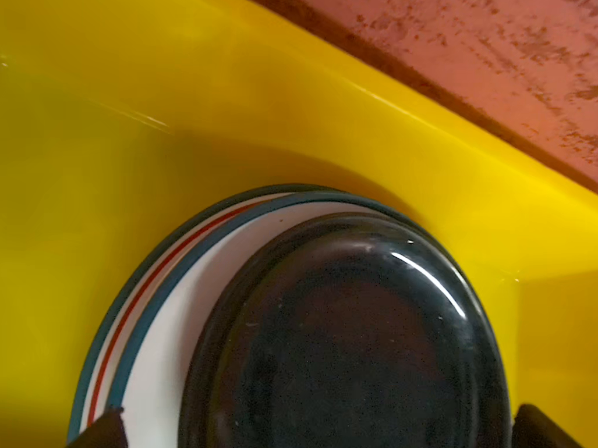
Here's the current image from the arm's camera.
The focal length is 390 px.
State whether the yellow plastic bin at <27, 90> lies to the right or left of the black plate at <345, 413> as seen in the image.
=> Left
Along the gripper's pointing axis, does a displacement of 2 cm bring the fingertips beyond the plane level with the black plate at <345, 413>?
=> No
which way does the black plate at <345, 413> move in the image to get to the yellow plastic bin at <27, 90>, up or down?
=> Up
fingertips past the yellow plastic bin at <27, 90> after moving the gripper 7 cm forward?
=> No
